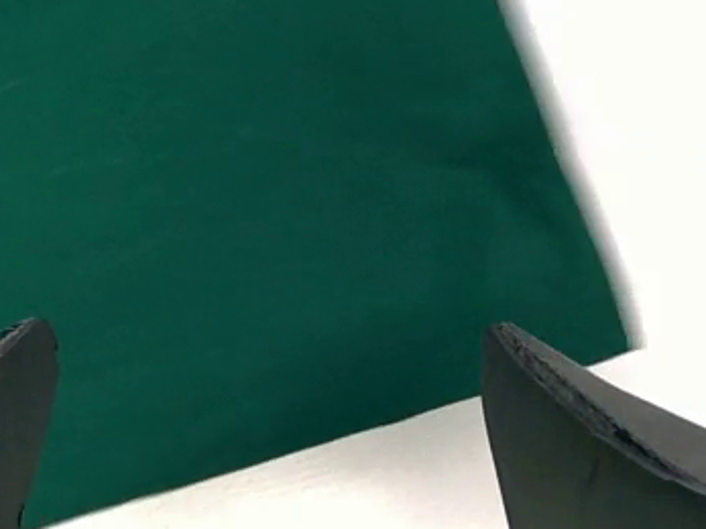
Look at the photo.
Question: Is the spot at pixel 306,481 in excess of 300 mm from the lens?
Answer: yes

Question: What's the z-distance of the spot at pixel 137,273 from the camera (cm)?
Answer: Estimated at 33.5 cm.

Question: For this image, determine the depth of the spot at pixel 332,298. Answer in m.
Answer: About 0.329 m from the camera.

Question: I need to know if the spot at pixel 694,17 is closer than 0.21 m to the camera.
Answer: no

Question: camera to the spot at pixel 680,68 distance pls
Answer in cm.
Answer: It's roughly 41.0 cm from the lens.

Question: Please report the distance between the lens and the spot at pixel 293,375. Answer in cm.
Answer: Somewhere near 32.1 cm.

